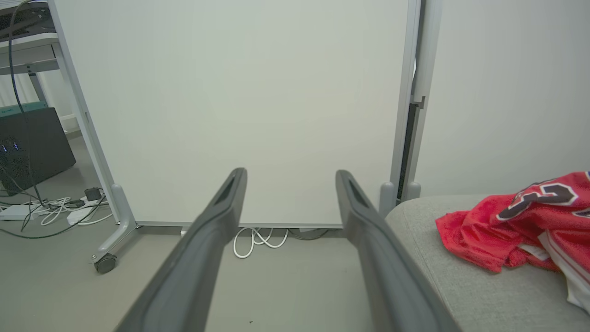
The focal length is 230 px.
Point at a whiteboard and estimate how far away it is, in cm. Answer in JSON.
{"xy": [230, 84], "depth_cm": 63.4}
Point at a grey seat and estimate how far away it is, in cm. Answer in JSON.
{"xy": [510, 300], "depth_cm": 22.4}
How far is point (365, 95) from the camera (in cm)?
61.3
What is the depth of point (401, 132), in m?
0.65
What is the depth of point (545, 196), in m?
0.23
